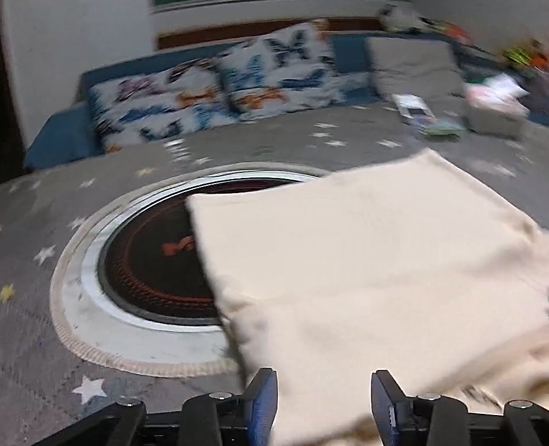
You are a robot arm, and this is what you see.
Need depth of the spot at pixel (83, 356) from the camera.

9.8 inches

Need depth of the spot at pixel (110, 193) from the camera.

19.2 inches

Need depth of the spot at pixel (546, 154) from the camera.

20.2 inches

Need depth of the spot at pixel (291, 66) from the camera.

81.7 inches

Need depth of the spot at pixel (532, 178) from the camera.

17.1 inches

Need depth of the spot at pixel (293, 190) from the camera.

16.9 inches

